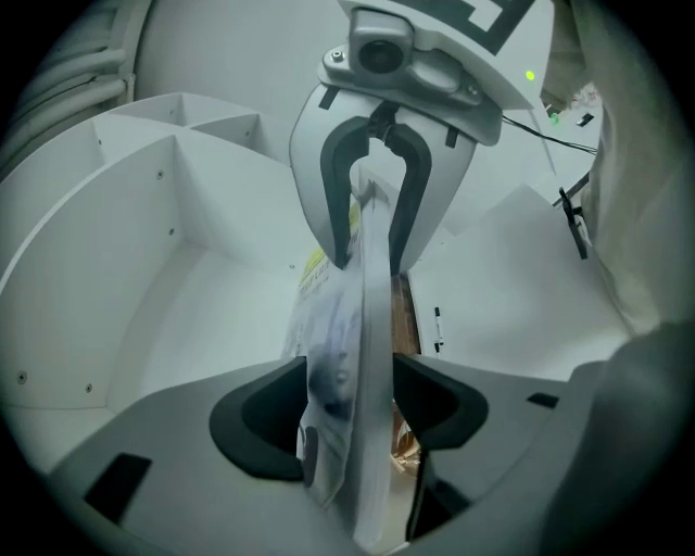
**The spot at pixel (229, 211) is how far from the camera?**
around 23.9 cm

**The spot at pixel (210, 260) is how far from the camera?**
around 29.5 cm

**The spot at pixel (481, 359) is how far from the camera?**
around 37.1 cm

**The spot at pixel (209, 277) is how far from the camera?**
around 28.0 cm

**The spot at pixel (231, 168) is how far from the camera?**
around 18.6 cm

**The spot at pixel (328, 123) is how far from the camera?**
around 8.2 cm

